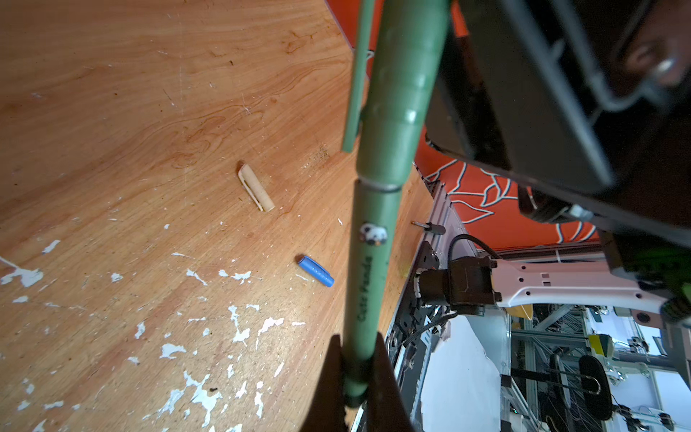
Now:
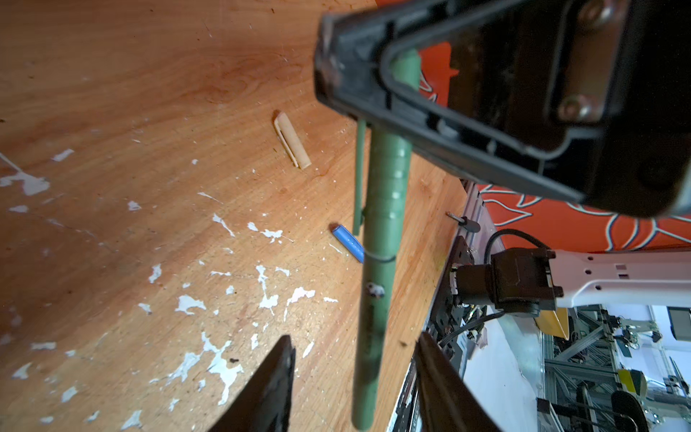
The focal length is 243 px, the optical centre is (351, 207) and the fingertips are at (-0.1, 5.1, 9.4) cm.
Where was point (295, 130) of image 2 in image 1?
[257, 177]
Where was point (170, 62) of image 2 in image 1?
[138, 140]
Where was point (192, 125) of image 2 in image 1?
[162, 193]
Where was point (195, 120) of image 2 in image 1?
[165, 188]
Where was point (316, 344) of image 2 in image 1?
[286, 363]
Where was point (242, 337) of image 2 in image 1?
[219, 369]
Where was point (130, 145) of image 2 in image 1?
[107, 224]
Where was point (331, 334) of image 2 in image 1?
[299, 353]
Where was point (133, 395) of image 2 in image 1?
[130, 430]
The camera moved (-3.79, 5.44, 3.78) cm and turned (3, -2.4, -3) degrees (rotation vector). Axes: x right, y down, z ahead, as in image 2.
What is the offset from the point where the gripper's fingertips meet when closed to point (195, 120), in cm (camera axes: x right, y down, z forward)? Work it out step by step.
Match in image 1: (165, 188)
Lens distortion: small
Without the rotation = (165, 188) rotated by (-3, 2.4, 3) degrees = (182, 192)
Disparity in y = 192 - 120 = 72 px
Pixels from centre = 192 - 207 = -15 px
Depth = (focal length * move down - pixels from centre * move ahead) / disparity = (243 * 5.44 - (-15) * 3.78) / 72 = (1321.92 - (-56.7)) / 72 = 1378.62 / 72 = 19.1 cm
Right of the camera ~ -12.2 cm
Down from the camera ~ -6.4 cm
From the fingertips = (right, down, depth) - fingertips = (-12.2, -6.4, 19.1) - (-0.1, 5.1, 9.4) = (-12.1, -11.5, 9.7) cm
Would closing now pinch that exact spot? no
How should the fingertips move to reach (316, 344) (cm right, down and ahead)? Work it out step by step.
Match in image 1: (286, 363)
Lens distortion: small, but non-square pixels can throw off triangulation
Estimated depth ~ 23.2 cm
Right of the camera ~ -3.4 cm
Down from the camera ~ 12.2 cm
From the fingertips = (right, down, depth) - fingertips = (-3.4, 12.2, 23.2) - (-0.1, 5.1, 9.4) = (-3.3, 7.1, 13.8) cm
Would closing now pinch that exact spot? no
